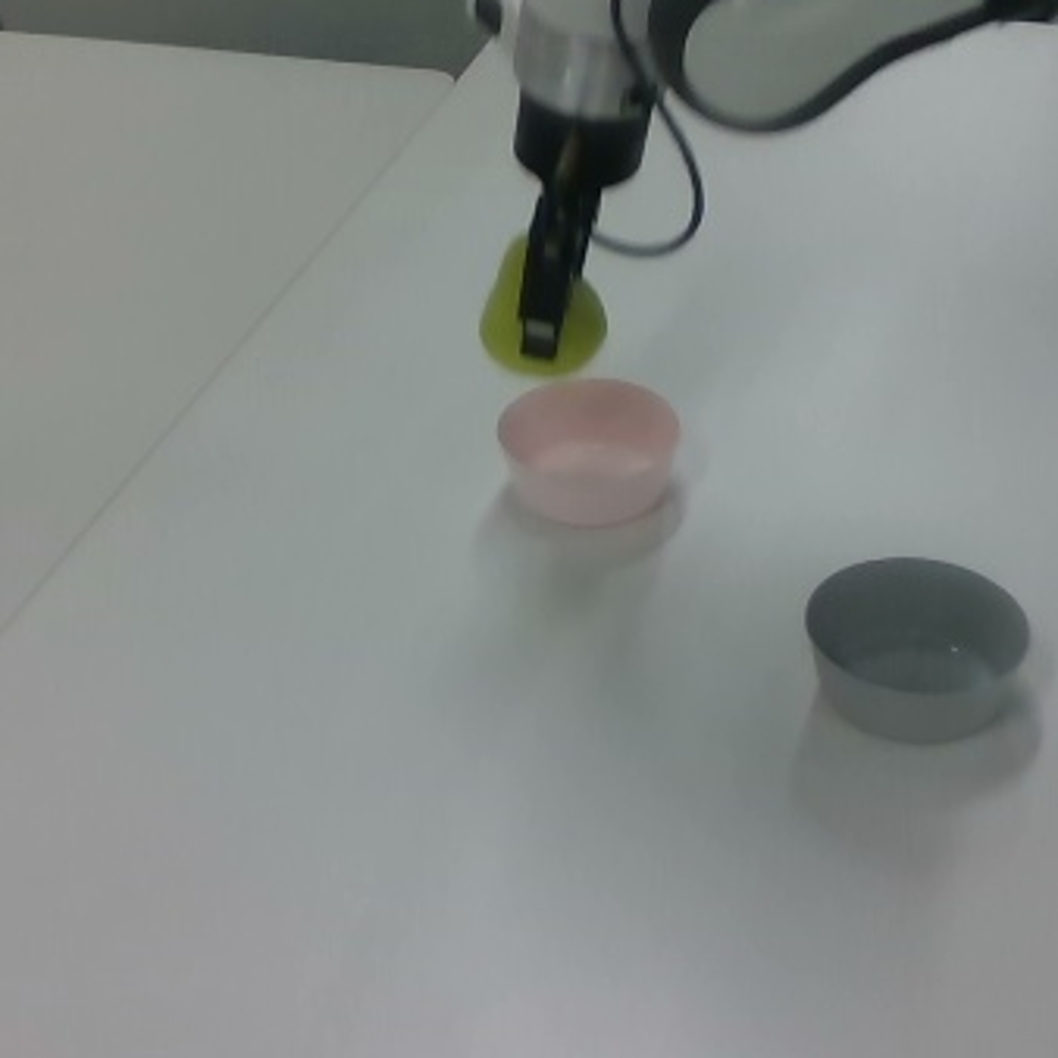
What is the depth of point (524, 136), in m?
1.059
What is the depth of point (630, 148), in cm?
105.1
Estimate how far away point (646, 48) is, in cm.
99.5
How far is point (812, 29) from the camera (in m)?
0.863
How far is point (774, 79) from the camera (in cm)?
87.9
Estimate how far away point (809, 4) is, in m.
0.859
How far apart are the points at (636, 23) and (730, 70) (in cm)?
11.8
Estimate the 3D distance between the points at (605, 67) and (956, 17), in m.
0.202
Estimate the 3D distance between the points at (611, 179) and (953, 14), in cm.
24.6
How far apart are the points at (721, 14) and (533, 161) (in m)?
0.208
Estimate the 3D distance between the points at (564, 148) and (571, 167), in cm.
1.2
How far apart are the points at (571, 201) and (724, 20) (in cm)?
21.0
